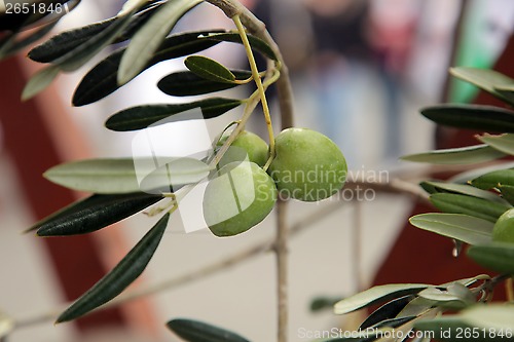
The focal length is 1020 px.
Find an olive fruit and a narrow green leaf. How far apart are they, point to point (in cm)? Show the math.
Olive fruit: at (237, 198), depth: about 30.5 cm
Narrow green leaf: at (127, 175), depth: about 29.0 cm
Offset in the image plane: about 3.2 cm
Depth offset = 30.5 - 29.0 = 1.5 cm
Total distance = sqrt(offset in the image plane^2 + depth offset^2) = sqrt(3.2^2 + 1.5^2) = 3.5 cm
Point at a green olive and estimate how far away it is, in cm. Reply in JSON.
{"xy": [307, 165], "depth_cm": 32.4}
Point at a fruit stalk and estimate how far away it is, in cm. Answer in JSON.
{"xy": [259, 86], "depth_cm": 31.4}
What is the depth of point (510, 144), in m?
0.334
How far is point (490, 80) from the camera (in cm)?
37.5
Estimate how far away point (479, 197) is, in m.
0.347
